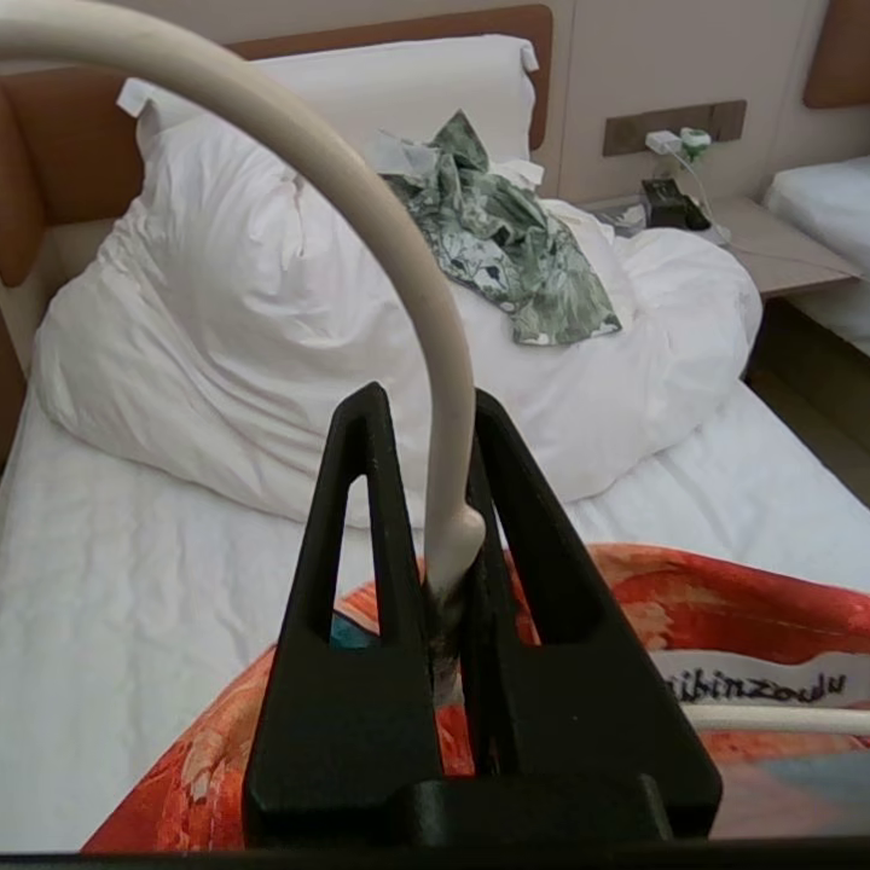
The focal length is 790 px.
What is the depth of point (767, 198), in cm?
197.0
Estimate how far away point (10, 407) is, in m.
2.04
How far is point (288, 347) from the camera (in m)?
1.00
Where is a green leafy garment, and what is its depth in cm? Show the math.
Location: (504, 245)
Opposite edges: (408, 143), (585, 338)
Size in pixels = √((585 − 408)² + (338 − 143)²) = 263 px
Actual size ≈ 35.7 cm
Distance = focal length × actual size ÷ size in pixels = 790 × 35.7 ÷ 263 = 107.2 cm
